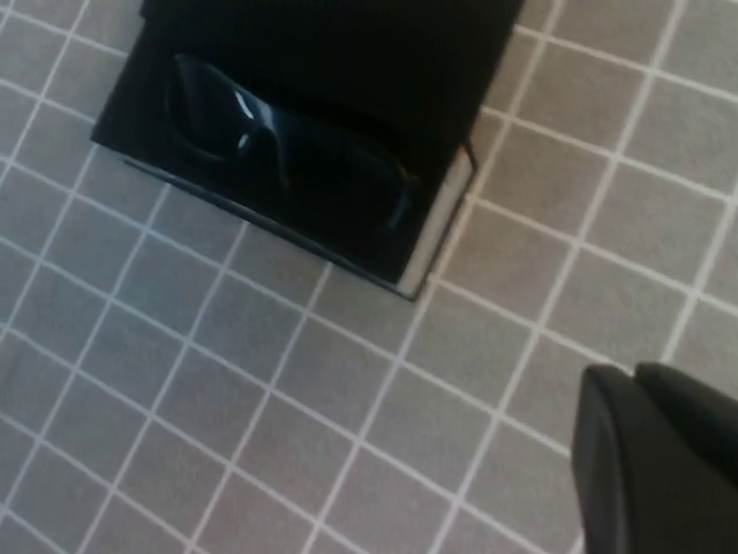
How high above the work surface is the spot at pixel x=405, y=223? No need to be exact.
36 mm

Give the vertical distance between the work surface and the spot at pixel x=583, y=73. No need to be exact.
0 mm

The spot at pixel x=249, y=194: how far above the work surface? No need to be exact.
29 mm

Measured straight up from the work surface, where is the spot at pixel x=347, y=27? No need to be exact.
35 mm

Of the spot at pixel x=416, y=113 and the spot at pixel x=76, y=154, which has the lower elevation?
the spot at pixel x=76, y=154

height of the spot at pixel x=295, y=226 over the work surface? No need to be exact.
32 mm

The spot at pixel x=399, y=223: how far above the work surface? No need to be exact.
36 mm

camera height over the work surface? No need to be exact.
299 mm

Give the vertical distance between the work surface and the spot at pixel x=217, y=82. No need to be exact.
30 mm

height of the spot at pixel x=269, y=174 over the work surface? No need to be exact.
31 mm

